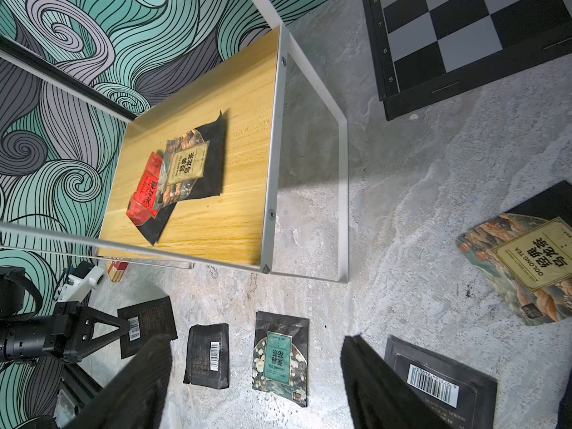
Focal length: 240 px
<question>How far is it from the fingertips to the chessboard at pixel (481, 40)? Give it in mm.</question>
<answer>312</answer>
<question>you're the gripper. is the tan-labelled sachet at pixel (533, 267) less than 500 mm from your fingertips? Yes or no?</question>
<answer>yes</answer>
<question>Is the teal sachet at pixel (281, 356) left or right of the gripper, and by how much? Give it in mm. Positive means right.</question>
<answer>36</answer>
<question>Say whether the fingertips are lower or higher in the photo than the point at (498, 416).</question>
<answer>higher</answer>
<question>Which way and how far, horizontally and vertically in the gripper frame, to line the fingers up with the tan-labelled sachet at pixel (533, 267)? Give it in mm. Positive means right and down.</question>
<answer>[223, 35]</answer>
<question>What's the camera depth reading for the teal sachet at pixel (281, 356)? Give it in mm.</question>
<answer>303</answer>
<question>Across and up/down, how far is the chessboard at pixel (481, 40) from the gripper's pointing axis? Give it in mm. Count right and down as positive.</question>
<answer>[207, -120]</answer>
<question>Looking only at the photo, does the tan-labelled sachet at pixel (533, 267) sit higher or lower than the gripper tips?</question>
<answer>higher</answer>
